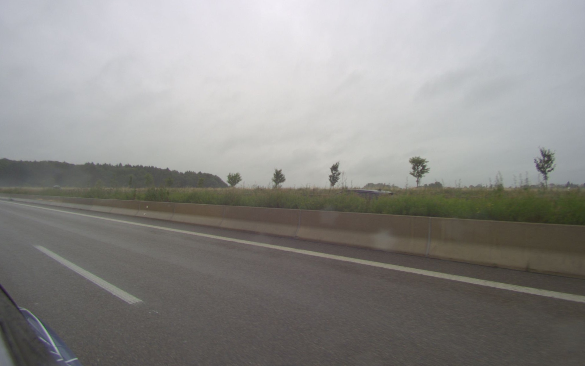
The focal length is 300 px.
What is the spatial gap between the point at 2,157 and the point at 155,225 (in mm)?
8735

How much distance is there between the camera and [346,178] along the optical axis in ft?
28.3

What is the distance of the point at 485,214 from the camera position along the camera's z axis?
587 cm

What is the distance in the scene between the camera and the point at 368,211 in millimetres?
7583

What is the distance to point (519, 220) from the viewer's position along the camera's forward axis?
18.1 feet

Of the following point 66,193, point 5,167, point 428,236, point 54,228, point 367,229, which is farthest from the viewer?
point 66,193

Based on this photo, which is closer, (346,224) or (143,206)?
(346,224)

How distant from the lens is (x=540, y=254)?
16.7 ft

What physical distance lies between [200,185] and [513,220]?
55.5m

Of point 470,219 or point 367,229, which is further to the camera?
point 367,229

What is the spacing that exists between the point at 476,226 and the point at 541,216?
1.01m

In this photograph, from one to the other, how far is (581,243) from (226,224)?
8.88 m

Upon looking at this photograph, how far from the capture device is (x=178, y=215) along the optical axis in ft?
42.0

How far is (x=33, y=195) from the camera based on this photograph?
3193cm

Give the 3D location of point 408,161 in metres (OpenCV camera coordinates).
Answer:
(12.45, -2.02, 31.35)

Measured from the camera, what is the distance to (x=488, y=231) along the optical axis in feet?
18.4

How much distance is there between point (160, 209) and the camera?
14.0 meters

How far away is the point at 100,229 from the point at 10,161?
324 inches

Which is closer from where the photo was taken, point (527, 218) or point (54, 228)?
point (527, 218)

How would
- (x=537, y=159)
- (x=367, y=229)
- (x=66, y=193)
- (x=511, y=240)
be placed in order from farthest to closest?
1. (x=66, y=193)
2. (x=537, y=159)
3. (x=367, y=229)
4. (x=511, y=240)

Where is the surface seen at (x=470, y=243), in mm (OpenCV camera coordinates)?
(3489, 1137, 5807)

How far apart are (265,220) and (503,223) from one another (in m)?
6.04

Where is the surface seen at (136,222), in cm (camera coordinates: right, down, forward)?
(-672, 173, 1347)
